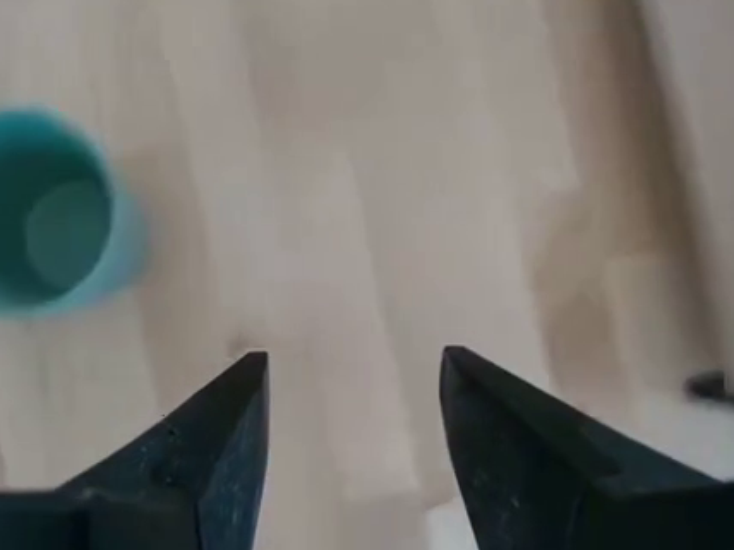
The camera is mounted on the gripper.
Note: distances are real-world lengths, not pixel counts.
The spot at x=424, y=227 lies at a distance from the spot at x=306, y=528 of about 19.4 centimeters.
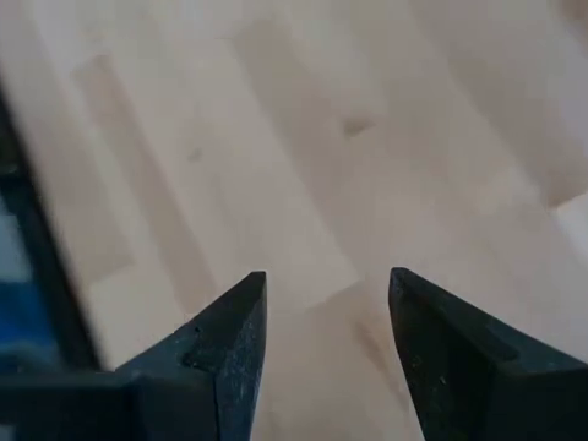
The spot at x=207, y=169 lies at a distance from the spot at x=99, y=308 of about 13.2 centimeters.
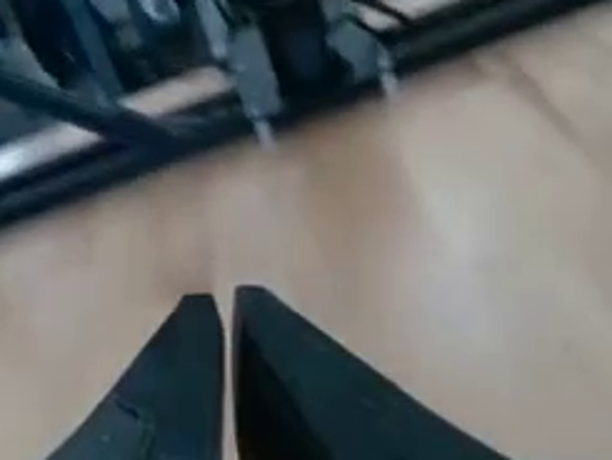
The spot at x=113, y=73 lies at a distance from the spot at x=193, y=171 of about 185.4 centimeters.
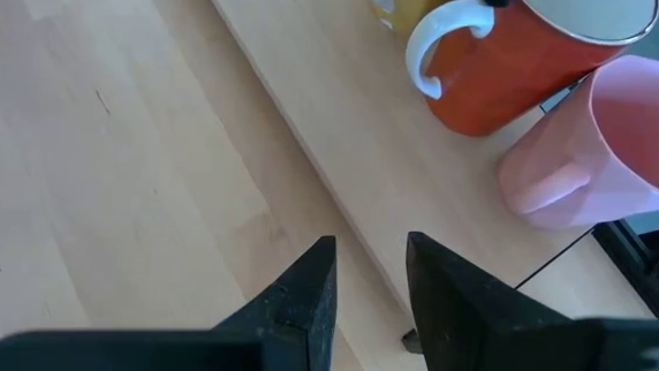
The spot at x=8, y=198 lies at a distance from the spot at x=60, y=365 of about 30.3 centimeters.
